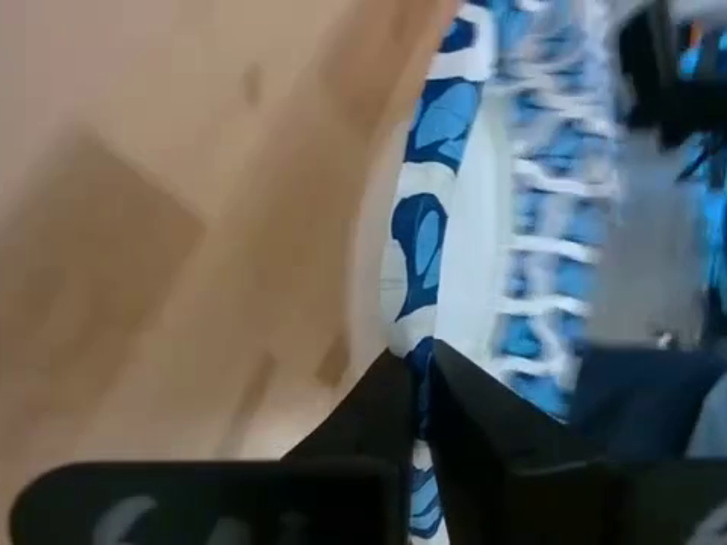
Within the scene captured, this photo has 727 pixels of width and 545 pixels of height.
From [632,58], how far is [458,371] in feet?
1.917

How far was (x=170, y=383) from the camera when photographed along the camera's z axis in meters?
0.153

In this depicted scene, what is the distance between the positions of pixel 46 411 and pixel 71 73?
8.9cm

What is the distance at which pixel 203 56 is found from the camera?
156 millimetres

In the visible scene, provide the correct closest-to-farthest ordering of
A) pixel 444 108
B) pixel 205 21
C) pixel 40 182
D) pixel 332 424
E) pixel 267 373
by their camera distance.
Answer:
1. pixel 332 424
2. pixel 444 108
3. pixel 40 182
4. pixel 205 21
5. pixel 267 373

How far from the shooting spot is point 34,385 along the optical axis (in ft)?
0.411

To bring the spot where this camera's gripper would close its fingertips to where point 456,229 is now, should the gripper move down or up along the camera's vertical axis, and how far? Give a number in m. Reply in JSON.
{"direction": "up", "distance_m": 0.036}

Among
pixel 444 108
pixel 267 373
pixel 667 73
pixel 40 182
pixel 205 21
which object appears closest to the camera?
pixel 444 108

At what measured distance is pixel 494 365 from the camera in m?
0.197

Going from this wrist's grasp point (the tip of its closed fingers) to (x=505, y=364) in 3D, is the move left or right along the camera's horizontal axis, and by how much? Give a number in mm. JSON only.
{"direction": "right", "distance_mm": 46}

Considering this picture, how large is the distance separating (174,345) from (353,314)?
8.1 centimetres

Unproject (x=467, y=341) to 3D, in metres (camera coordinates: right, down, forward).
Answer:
(0.040, 0.026, 0.188)

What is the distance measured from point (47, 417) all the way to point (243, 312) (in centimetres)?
6.4

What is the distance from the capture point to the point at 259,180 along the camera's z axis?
0.173 metres

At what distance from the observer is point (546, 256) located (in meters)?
0.202

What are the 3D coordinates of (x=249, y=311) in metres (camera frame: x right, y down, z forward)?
(-0.040, 0.014, 0.173)

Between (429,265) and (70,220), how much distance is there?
0.321ft

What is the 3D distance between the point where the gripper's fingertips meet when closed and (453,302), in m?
0.075

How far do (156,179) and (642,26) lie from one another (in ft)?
1.818

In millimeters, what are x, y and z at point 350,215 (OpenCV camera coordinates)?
(-5, -24, 208)

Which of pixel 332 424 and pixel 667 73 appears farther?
pixel 667 73

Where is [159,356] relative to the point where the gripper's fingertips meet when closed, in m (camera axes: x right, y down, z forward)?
(-0.074, 0.006, 0.041)

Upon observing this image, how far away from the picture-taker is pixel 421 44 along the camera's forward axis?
0.780 ft

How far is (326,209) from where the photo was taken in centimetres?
19.8

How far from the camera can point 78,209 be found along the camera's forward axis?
131mm

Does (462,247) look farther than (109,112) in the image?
Yes

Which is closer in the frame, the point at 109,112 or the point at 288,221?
the point at 109,112
